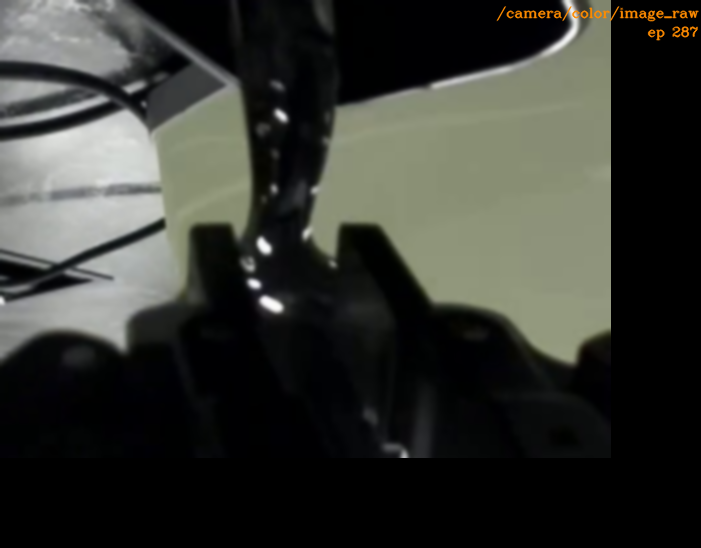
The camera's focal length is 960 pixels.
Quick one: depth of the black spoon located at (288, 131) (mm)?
152 millimeters
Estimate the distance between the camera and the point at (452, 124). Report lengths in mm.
319 millimeters
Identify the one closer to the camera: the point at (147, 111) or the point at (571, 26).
the point at (571, 26)
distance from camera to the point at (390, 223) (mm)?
329 millimeters
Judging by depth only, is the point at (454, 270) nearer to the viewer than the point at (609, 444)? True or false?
false
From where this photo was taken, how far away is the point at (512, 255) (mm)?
303 millimeters
